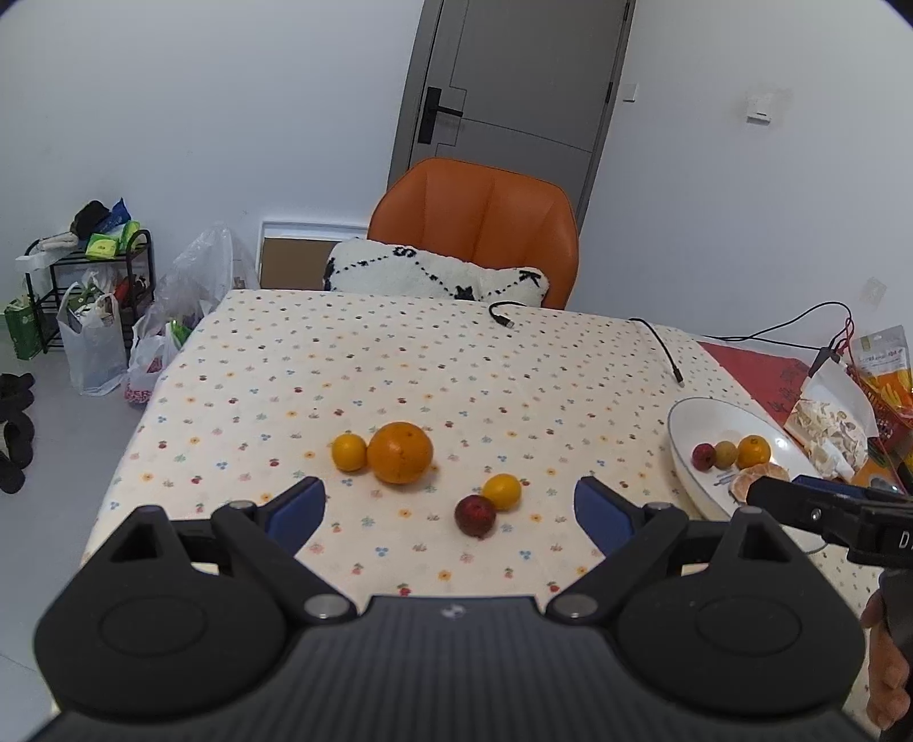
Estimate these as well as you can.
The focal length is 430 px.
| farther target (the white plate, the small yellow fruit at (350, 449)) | the white plate |
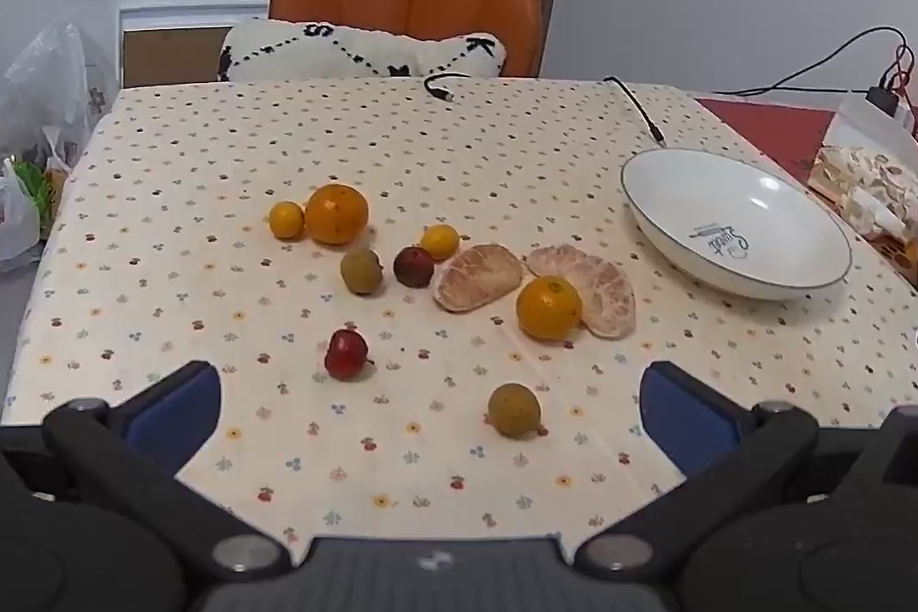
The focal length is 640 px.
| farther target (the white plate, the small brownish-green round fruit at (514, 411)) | the white plate |
